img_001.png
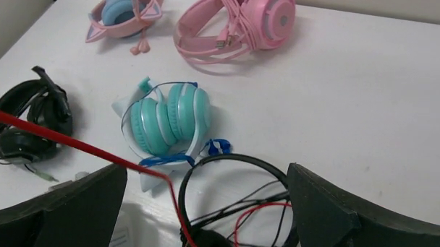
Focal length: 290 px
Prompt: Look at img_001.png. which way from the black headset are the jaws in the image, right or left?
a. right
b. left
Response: a.

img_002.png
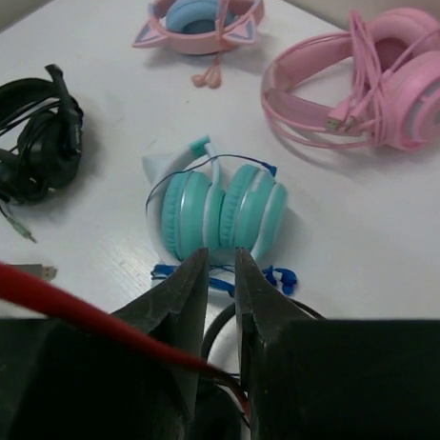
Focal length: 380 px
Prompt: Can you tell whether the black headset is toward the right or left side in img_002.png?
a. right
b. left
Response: b.

